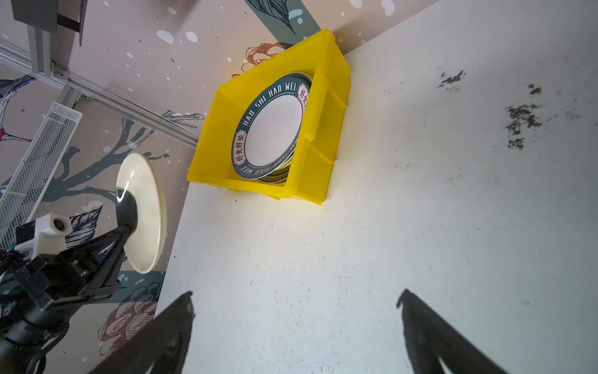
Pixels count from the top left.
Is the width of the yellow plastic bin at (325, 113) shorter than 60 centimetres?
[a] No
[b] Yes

b

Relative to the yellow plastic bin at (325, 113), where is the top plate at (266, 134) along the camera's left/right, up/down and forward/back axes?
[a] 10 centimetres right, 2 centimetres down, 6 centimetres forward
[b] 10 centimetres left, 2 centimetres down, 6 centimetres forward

b

